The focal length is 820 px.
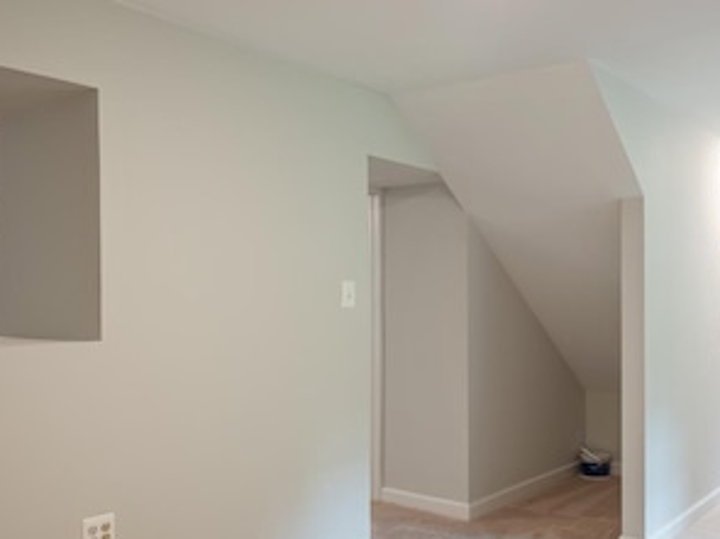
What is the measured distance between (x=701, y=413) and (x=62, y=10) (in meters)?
3.87

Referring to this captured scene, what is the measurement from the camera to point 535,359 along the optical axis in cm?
532

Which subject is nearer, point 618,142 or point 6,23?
point 6,23

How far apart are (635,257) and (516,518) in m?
1.73

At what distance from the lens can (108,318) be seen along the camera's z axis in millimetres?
2963

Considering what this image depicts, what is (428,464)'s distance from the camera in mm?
4908

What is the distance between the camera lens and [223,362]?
3313 millimetres

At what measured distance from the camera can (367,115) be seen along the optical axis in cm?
402

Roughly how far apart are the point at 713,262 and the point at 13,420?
13.2 feet

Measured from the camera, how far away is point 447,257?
481 cm

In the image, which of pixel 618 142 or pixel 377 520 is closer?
pixel 618 142

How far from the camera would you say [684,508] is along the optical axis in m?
4.34

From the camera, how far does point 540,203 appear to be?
4.39 meters

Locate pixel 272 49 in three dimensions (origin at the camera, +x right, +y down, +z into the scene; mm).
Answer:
(-340, -888, 3467)

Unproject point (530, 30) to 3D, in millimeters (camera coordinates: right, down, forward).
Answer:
(664, -911, 3141)

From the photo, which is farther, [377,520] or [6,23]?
[377,520]

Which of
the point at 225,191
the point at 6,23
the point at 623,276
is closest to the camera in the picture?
the point at 6,23

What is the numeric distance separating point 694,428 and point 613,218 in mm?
1349

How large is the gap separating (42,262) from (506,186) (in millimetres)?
2317

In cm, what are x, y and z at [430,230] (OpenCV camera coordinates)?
(44, -23, 489)

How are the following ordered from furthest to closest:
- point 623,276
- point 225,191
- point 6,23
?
point 623,276, point 225,191, point 6,23

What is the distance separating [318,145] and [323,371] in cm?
102

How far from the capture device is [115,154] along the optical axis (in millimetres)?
2996
